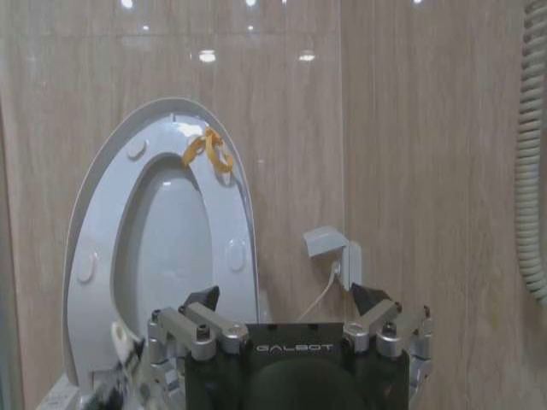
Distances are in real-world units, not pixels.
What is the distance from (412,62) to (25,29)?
1.064 m

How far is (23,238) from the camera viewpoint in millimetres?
876

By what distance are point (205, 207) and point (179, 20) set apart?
52.8 cm

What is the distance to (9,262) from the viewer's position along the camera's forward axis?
0.870 metres

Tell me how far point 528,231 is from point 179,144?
582 mm

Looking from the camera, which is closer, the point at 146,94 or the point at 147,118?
the point at 147,118

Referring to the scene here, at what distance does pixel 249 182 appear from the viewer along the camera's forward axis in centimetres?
91.0

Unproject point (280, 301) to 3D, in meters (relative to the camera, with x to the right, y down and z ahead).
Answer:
(0.018, 0.238, 0.932)

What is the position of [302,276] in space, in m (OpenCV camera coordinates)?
(0.093, 0.174, 0.935)

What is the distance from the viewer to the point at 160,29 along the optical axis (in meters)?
0.842

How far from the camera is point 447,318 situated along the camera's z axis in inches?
16.84

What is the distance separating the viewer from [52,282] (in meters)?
0.881

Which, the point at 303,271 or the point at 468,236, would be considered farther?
the point at 303,271

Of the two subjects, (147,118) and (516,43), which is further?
(147,118)

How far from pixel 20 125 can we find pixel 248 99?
2.320 feet

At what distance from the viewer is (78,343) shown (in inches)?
21.40

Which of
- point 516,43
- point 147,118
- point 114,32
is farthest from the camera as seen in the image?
point 114,32

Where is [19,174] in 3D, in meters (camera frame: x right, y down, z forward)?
(-0.807, -0.077, 0.866)

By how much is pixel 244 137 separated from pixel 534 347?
773mm

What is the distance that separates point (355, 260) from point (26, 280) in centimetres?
103.2

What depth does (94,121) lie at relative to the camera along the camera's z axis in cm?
86.3

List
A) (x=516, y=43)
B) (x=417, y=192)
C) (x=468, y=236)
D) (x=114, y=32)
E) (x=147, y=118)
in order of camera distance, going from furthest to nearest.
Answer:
(x=114, y=32) > (x=147, y=118) > (x=417, y=192) > (x=468, y=236) > (x=516, y=43)

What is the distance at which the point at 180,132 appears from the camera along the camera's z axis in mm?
613
